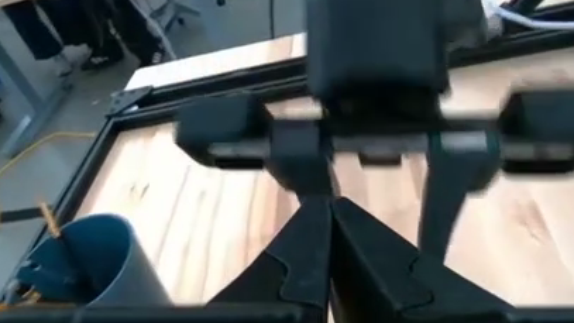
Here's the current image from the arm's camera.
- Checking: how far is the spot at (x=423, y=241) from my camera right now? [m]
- The camera is 0.193 m from the spot at (x=423, y=241).
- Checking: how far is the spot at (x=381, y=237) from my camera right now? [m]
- The depth is 0.081 m.
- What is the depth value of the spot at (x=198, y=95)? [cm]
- 65.8 cm or so.
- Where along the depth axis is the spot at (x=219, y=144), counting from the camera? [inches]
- Approximately 8.2 in.
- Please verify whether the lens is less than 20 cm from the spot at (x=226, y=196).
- no
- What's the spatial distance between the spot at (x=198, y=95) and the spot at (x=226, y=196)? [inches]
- Straight line: 8.8 in.
